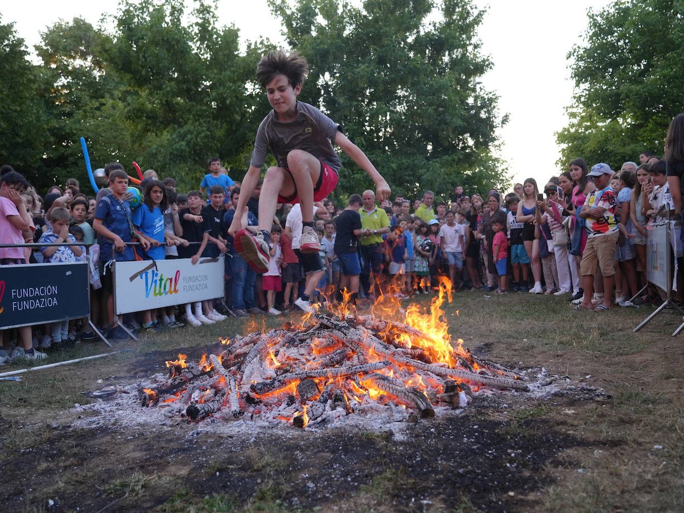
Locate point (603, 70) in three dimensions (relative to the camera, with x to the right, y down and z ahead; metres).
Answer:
(14.62, -10.39, 32.63)

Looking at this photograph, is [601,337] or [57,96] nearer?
[601,337]

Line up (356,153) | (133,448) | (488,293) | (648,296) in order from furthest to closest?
(488,293)
(648,296)
(356,153)
(133,448)

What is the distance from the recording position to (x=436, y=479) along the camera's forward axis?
3.00m

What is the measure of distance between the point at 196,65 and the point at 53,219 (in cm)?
2047

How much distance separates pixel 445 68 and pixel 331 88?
268 inches

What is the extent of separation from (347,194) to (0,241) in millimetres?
19661

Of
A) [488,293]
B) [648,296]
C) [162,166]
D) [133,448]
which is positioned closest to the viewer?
[133,448]

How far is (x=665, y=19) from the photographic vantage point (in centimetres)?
3044

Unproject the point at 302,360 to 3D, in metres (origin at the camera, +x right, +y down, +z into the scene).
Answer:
(-0.35, 0.90, 5.03)

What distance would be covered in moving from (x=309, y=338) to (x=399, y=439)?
193 cm

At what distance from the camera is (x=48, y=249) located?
25.9 ft

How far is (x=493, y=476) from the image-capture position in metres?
2.99

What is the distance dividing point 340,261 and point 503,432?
817cm

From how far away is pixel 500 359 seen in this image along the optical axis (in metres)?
6.09

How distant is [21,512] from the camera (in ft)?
9.31

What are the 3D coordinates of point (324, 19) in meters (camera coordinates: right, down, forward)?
(-0.97, -12.78, 31.09)

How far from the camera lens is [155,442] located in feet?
12.6

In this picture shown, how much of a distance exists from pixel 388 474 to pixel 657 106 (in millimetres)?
31935

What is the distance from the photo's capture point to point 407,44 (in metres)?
29.4

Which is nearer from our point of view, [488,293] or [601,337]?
[601,337]

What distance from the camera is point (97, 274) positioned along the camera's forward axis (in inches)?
331

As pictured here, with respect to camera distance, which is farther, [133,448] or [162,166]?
[162,166]
